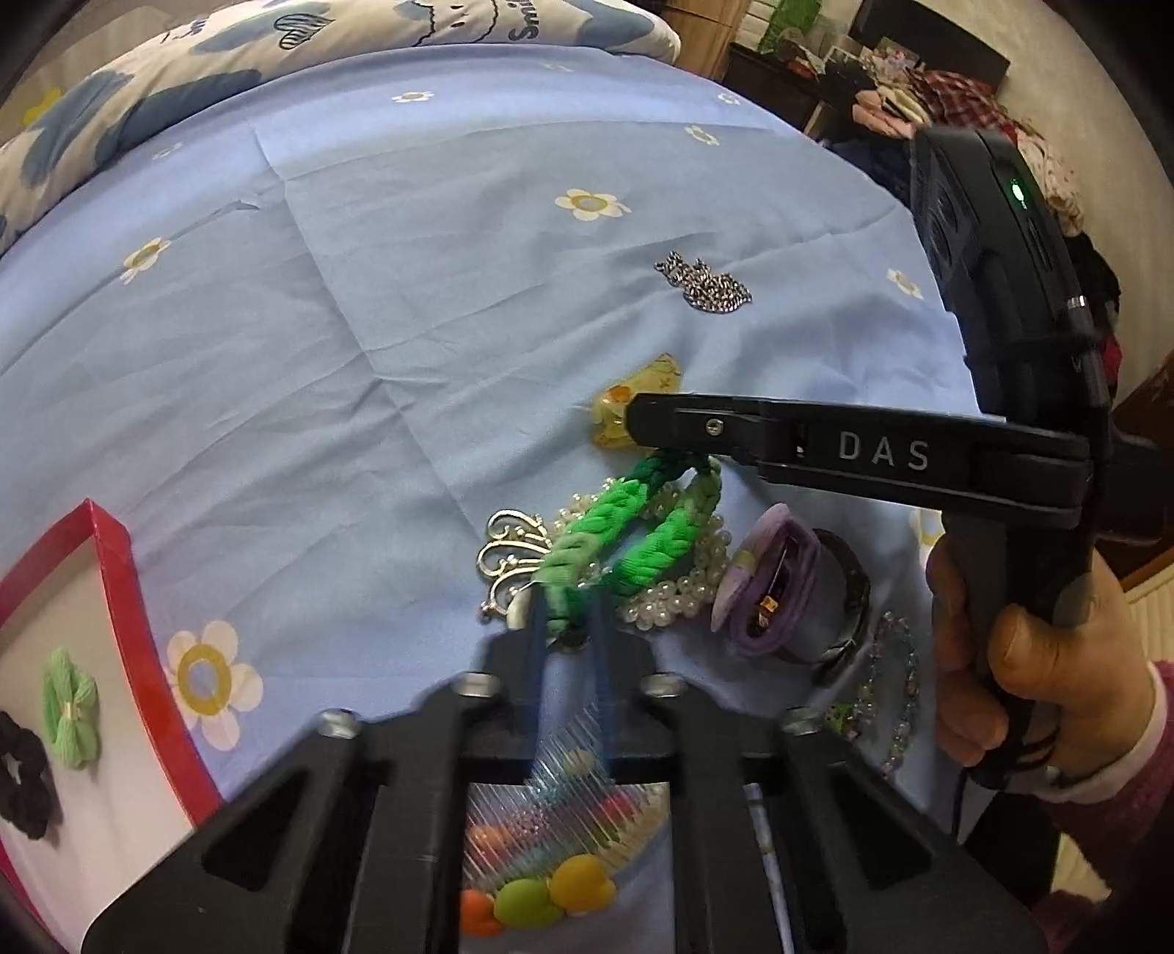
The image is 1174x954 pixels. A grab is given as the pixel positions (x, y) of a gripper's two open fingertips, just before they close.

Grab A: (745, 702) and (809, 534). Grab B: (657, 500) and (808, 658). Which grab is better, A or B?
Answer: A

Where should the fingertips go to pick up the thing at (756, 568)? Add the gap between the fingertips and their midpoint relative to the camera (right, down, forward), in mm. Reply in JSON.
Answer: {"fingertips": [[729, 483], [784, 703]], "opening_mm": 85, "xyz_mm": [68, 37, 147]}

